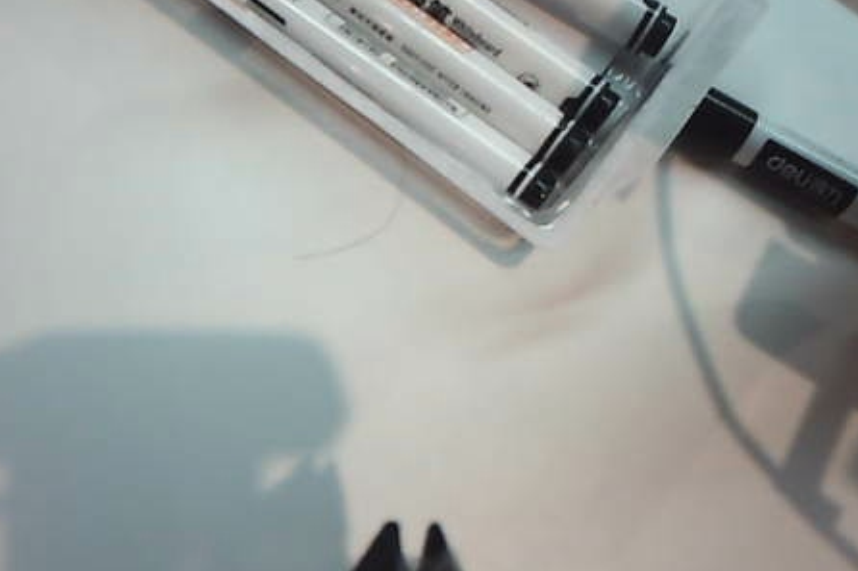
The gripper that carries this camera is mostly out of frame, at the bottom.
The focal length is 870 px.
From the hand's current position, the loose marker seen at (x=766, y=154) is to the right.
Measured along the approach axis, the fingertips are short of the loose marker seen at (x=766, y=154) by 152 millimeters.
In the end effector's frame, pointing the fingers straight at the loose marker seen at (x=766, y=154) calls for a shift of 82 millimeters to the right and 23 millimeters down.
